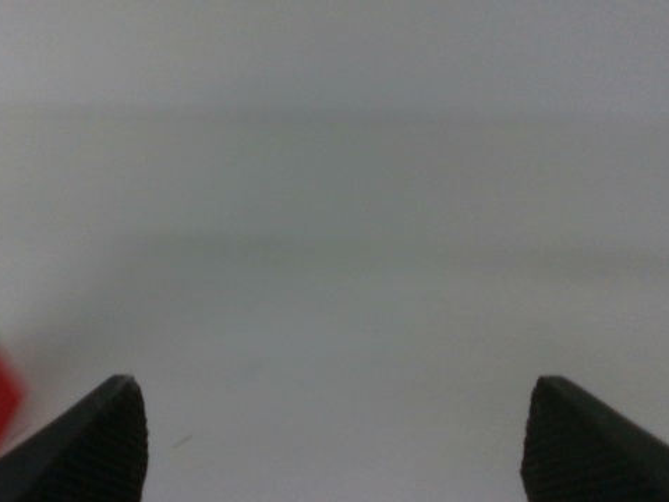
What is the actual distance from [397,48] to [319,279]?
228 millimetres

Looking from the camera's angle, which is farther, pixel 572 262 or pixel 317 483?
pixel 572 262

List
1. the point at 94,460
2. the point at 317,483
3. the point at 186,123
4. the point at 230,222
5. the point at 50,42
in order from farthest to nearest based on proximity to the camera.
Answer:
the point at 186,123, the point at 50,42, the point at 230,222, the point at 317,483, the point at 94,460

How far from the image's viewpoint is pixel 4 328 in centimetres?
45.4

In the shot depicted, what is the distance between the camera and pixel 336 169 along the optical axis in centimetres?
59.0

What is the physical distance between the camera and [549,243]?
51.2 centimetres

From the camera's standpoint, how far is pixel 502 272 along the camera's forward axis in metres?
0.49

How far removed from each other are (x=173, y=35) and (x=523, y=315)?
390 millimetres

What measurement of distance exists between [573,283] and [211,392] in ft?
0.90

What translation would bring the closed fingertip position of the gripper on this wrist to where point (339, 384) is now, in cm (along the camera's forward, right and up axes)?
(29.7, 0.2, -5.6)

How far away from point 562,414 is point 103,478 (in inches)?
2.89

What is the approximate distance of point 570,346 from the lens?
0.43 meters

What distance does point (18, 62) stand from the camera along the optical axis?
1.993 feet

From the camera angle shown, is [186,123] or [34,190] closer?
[34,190]

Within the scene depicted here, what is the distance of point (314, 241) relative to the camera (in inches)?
20.48

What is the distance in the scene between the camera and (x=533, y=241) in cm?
51.3

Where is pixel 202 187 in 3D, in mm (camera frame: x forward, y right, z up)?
(576, -121, 59)

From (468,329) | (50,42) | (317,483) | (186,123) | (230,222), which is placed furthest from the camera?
(186,123)

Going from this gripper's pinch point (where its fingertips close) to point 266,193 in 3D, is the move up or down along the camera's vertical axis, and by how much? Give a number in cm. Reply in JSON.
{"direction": "up", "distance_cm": 8.4}

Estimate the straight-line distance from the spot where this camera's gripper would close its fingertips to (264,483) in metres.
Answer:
0.27

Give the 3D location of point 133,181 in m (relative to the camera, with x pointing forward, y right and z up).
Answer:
(0.581, -0.188, 0.064)

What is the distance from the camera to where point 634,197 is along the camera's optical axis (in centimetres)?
54.7

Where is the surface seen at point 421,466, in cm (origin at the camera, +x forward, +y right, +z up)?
(37.2, 5.1, -12.6)

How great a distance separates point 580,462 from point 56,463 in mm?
77

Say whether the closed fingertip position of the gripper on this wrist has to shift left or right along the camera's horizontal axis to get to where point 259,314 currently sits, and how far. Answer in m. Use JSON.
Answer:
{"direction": "left", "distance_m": 0.056}

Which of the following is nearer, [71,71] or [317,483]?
[317,483]

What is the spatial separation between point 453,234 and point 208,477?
273 millimetres
